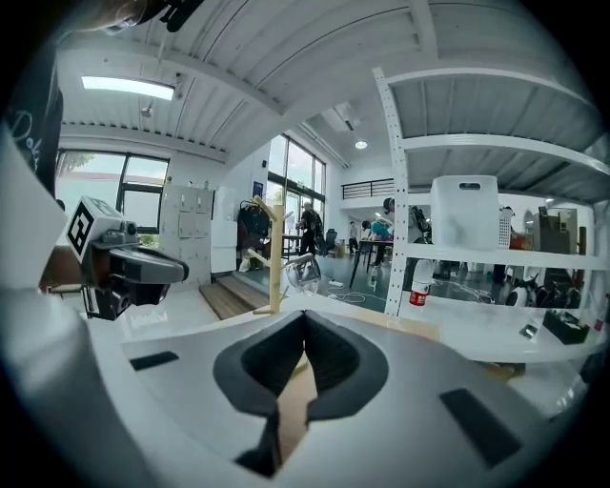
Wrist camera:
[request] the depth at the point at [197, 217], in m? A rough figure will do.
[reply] 2.2 m.
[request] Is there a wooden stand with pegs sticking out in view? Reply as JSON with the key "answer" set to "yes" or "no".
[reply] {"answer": "yes"}
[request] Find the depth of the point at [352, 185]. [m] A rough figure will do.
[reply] 6.1 m.
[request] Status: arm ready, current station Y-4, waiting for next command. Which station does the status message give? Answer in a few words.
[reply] Station Y-4
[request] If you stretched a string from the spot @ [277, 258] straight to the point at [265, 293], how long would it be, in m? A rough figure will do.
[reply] 2.0 m.
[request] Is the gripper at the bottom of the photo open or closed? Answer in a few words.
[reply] Closed, with the tips touching
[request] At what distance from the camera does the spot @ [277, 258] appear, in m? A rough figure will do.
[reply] 0.3 m.
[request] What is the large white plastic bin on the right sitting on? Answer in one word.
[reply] Shelf
